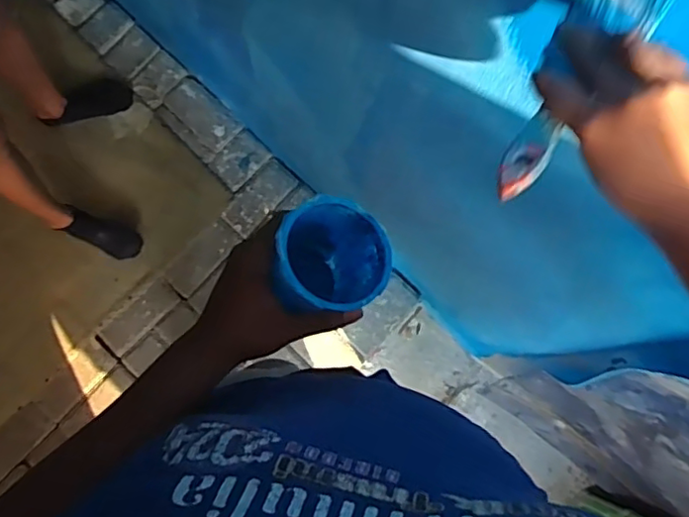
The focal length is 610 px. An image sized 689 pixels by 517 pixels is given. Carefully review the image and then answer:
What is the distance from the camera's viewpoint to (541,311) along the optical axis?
1.047 metres

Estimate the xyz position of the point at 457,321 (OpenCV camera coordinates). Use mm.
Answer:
(284, 157, 1535)

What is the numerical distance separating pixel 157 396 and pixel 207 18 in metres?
0.972

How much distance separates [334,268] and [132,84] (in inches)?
53.40

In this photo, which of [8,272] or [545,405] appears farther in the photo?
[8,272]

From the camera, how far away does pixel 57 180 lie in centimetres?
150.4

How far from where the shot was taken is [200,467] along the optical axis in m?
0.310

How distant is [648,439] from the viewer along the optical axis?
1.052m

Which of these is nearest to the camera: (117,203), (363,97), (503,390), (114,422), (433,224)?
(114,422)

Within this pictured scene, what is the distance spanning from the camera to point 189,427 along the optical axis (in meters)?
0.346

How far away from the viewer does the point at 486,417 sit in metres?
1.608

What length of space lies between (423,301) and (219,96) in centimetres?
78.0

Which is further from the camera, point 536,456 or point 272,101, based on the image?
point 536,456

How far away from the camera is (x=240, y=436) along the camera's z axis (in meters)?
0.339

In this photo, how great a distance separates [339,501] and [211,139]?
148.8 centimetres

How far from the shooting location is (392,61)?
31.91 inches

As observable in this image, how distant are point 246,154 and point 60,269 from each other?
0.590 metres

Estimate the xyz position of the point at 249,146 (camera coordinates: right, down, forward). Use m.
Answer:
(-0.258, -0.306, 1.655)

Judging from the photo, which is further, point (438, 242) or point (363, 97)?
point (438, 242)

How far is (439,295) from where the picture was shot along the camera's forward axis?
1540mm

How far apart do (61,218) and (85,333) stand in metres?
0.295

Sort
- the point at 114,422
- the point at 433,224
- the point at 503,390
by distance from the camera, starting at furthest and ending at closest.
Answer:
the point at 503,390, the point at 433,224, the point at 114,422

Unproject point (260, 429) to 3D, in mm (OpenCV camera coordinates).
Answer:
(-48, 99, 351)
